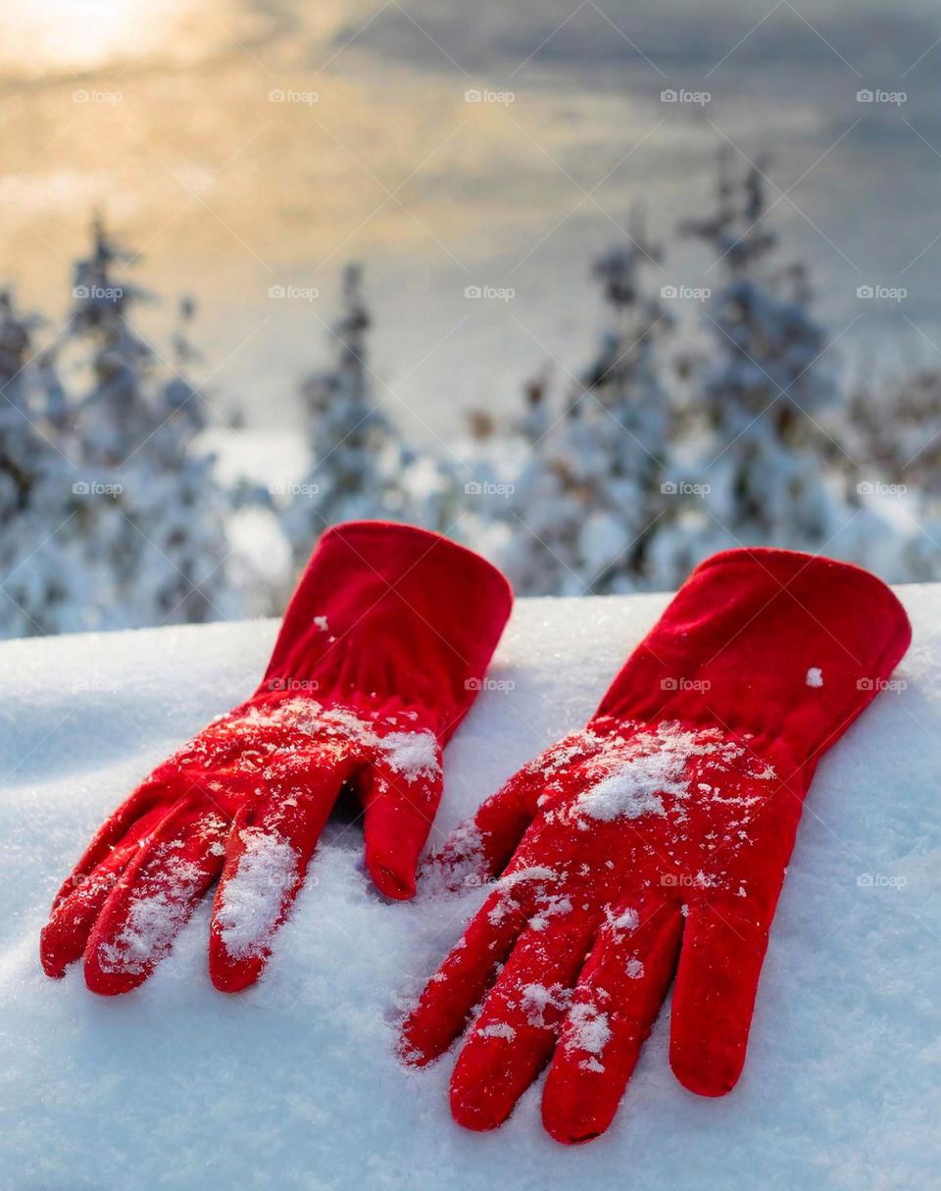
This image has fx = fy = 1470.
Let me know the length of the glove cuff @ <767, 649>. approx. 0.112 m
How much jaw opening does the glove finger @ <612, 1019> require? approx. 0.023 m
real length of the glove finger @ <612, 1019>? approx. 0.074 m
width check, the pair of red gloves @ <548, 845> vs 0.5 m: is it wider no
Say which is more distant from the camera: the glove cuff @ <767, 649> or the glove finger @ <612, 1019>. the glove cuff
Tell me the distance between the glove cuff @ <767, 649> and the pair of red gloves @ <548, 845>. approx. 0.126 m
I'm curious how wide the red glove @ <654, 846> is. approx. 0.091 m
